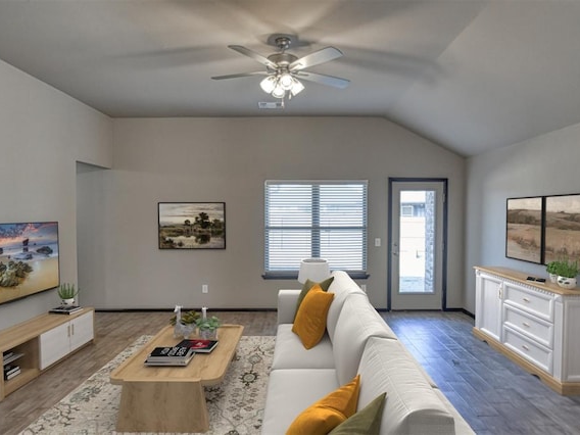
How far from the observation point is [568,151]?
3.15 metres

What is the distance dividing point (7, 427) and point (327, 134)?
474 centimetres

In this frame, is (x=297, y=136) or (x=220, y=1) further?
(x=297, y=136)

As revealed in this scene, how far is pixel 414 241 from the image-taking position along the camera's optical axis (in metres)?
5.10

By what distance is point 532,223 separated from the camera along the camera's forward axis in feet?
11.8

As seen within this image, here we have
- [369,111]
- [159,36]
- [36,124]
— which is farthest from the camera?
[369,111]

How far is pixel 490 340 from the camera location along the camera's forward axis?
3.73 m

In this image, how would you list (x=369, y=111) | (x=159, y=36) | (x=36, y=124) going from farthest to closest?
(x=369, y=111) → (x=36, y=124) → (x=159, y=36)

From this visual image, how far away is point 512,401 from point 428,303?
2.44m

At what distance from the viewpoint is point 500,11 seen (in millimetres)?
2257

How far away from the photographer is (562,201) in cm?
318

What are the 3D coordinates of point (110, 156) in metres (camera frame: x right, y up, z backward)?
(-2.81, 0.95, -4.99)

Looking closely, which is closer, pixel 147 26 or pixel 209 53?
pixel 147 26

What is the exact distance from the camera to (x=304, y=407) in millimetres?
1788

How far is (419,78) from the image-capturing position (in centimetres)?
347

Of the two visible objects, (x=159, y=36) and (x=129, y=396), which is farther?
(x=159, y=36)

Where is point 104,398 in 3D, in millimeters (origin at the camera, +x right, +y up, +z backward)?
(-1559, -1524, -2679)

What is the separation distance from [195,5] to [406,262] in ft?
14.5

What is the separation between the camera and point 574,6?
2.01 meters

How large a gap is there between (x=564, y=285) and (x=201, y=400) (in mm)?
3226

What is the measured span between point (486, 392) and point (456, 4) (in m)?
3.15

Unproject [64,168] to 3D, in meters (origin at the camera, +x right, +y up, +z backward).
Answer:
(-2.78, 0.60, -3.94)

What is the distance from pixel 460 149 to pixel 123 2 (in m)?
4.56
